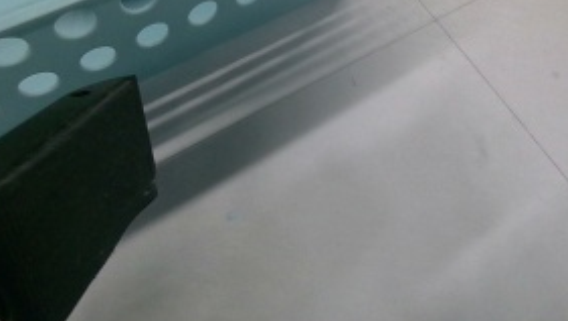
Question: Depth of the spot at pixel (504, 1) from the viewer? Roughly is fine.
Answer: About 16 cm

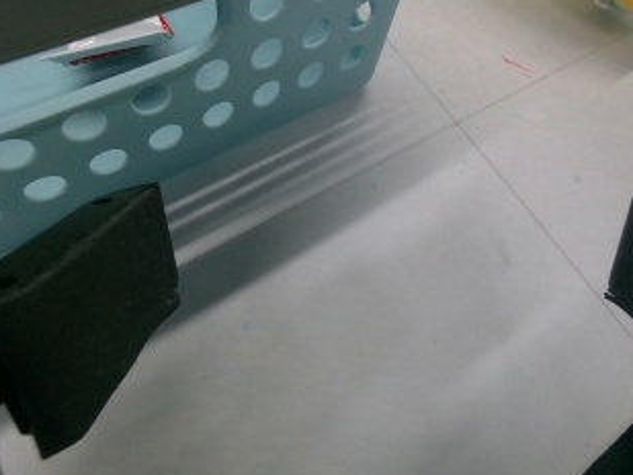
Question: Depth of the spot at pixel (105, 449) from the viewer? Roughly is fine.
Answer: About 11 cm

